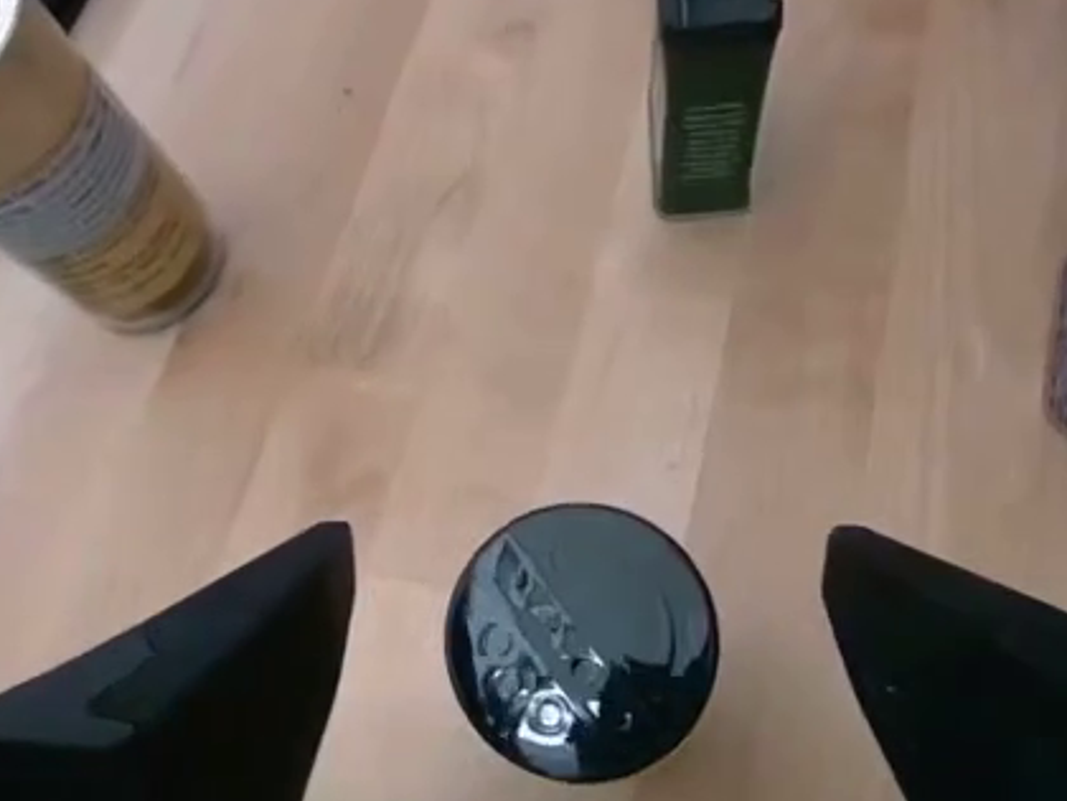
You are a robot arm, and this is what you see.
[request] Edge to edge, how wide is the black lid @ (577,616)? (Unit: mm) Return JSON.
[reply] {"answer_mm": 43}
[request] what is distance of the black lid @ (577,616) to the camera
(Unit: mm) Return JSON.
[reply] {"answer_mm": 128}
